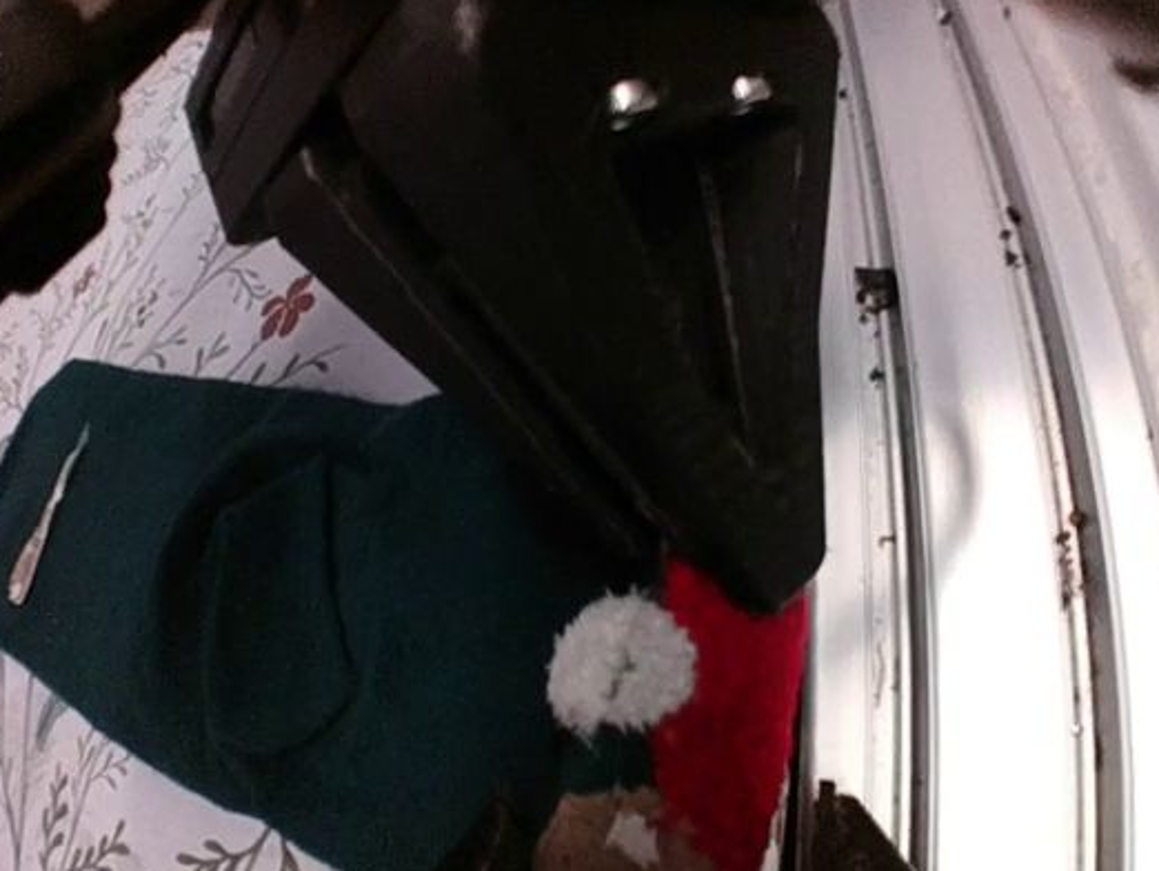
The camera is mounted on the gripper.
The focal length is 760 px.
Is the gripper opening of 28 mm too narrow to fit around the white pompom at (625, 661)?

no

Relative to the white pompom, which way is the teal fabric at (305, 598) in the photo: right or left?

left

